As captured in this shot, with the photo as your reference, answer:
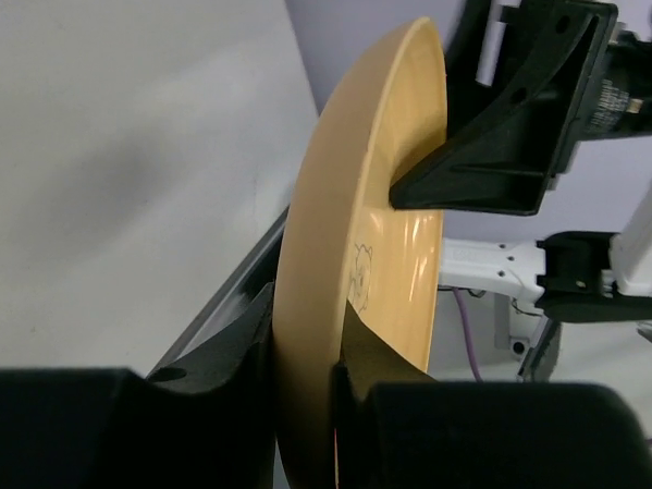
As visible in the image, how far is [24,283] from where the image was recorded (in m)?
0.311

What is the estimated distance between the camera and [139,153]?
1.321ft

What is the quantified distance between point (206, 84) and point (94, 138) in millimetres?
167

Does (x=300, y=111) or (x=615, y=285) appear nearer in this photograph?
(x=615, y=285)

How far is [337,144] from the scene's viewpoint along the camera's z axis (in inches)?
4.04

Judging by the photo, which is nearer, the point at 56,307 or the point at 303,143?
the point at 56,307

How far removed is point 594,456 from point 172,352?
1.484 feet

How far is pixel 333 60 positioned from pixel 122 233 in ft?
1.607

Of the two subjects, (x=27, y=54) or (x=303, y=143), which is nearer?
(x=27, y=54)

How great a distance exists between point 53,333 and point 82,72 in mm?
215

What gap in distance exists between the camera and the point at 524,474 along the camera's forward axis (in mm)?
30

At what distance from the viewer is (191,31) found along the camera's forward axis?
1.521 ft

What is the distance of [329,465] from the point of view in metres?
0.030

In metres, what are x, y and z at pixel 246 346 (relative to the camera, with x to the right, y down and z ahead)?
(-0.017, 0.022, 0.091)

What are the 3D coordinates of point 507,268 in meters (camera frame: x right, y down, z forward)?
(0.211, 0.028, 0.494)

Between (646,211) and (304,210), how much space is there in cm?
38.9

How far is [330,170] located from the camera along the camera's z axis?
0.329ft

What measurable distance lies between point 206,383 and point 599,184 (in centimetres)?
79.4

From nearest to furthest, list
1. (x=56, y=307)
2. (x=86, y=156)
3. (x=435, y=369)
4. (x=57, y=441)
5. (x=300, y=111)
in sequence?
(x=57, y=441)
(x=56, y=307)
(x=86, y=156)
(x=300, y=111)
(x=435, y=369)

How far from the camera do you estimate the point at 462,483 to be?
0.030 meters

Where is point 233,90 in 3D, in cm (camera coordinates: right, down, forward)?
(-11.6, -19.2, 52.9)

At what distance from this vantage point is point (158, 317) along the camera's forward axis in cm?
42.1

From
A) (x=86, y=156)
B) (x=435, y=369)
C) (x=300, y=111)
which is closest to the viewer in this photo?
(x=86, y=156)
